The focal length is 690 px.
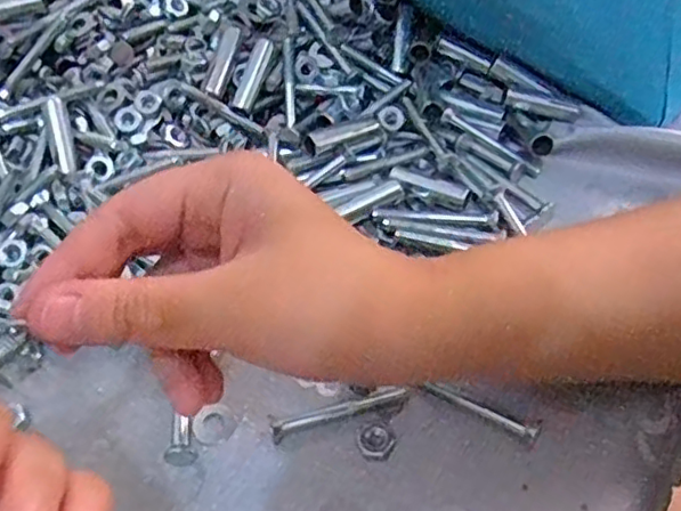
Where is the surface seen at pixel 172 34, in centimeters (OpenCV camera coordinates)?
(-9.2, -12.1, 38.2)

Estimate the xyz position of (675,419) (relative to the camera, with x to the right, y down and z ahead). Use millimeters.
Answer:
(130, 63, 263)

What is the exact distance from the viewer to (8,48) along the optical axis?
1.214ft

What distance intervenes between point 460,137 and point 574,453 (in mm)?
165

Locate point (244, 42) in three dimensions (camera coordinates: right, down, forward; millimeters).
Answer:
(-51, -114, 374)

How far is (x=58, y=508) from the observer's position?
0.547 ft

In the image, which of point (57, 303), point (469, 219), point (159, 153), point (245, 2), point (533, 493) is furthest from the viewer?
point (245, 2)

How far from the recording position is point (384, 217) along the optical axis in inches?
12.44

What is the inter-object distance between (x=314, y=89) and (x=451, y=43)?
0.266ft

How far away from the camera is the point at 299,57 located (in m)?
0.371

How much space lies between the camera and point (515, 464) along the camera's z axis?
25.3 cm

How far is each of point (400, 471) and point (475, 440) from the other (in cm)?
3.0

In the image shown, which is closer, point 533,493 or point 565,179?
point 533,493

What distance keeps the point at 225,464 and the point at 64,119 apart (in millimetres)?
193

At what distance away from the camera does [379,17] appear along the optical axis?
1.233ft

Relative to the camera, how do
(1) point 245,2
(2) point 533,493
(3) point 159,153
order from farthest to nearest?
(1) point 245,2 > (3) point 159,153 > (2) point 533,493

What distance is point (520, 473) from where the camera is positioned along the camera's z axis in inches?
9.89

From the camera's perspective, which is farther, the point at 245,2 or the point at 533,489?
the point at 245,2

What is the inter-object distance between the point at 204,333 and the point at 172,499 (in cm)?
10.3

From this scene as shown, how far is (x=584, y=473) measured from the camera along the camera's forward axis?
0.248m

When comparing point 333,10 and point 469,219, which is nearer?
point 469,219

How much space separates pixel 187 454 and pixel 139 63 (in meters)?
0.215

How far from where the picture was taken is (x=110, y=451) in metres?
0.273
